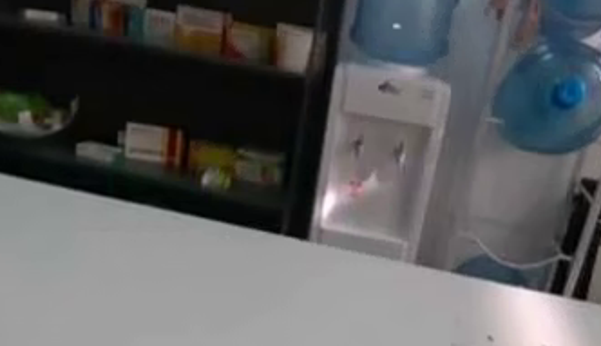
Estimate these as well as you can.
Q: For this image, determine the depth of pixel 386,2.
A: around 154 centimetres
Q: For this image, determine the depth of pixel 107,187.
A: around 209 centimetres
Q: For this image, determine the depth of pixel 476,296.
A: around 58 centimetres
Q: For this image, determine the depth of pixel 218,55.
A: around 174 centimetres
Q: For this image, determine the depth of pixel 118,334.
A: around 44 centimetres
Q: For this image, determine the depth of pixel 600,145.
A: around 177 centimetres
